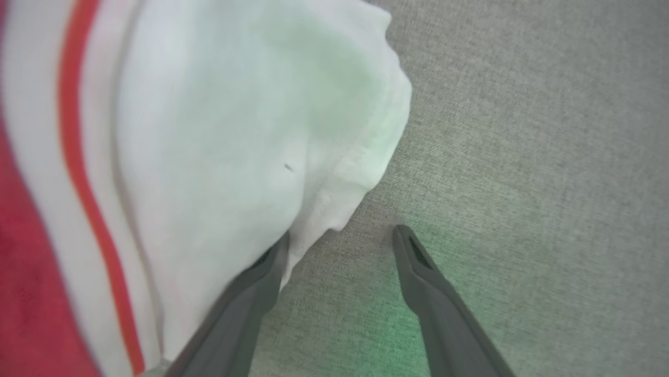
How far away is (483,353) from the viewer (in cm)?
5.7

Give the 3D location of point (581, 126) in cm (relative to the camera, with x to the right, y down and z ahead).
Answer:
(11.2, -2.8, 11.2)

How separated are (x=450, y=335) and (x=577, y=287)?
0.296 ft

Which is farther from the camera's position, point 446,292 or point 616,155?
point 616,155

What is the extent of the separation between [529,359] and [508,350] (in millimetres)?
11

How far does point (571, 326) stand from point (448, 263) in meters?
0.065

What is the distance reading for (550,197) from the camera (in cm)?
10.8

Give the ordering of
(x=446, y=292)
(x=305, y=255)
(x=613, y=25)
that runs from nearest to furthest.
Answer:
(x=446, y=292)
(x=305, y=255)
(x=613, y=25)

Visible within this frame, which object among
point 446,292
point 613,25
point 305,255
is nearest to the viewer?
point 446,292

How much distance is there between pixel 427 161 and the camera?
0.102 metres

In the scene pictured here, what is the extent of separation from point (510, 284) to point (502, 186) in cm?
4.0

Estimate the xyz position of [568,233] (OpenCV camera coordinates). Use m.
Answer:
(0.102, 0.020, 0.108)

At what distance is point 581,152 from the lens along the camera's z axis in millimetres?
111

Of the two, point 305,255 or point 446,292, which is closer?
point 446,292

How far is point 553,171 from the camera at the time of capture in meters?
0.108

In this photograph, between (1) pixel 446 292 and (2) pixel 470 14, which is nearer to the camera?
(1) pixel 446 292

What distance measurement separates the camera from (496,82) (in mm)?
108

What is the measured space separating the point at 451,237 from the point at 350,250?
1.60 inches

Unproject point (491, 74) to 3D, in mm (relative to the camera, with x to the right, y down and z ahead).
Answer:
(67, -48, 108)

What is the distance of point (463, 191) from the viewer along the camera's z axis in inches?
4.07

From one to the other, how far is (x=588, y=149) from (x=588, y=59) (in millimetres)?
44

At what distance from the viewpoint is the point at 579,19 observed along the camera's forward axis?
0.117 metres

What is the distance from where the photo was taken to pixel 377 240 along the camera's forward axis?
100mm
